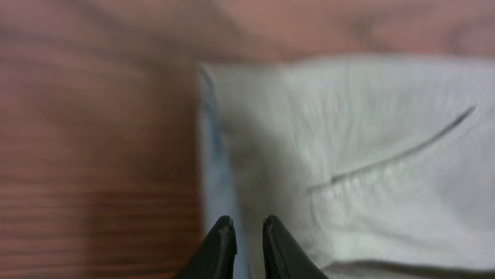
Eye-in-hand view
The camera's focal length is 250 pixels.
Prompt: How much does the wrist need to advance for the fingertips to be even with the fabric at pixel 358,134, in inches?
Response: 2.9 in

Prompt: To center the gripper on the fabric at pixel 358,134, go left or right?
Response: right

